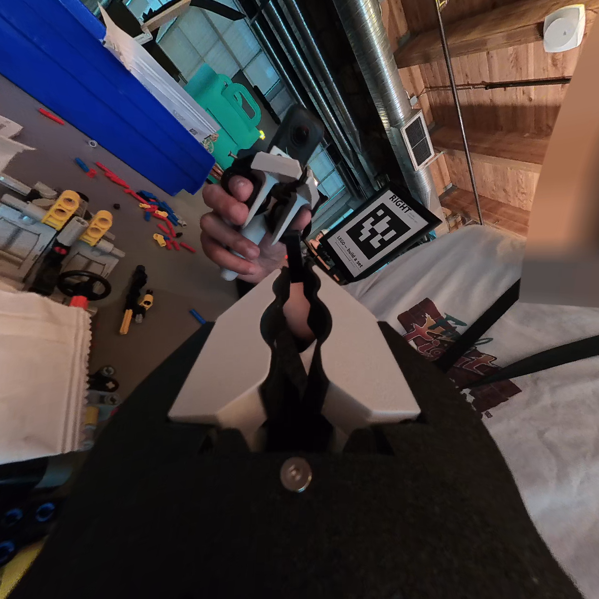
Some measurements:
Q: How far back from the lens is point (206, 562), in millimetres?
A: 39
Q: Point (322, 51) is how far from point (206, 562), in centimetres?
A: 620
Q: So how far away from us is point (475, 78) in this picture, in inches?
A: 119
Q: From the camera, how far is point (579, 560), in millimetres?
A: 180
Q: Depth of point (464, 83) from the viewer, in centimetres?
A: 321
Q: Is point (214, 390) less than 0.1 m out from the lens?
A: Yes.
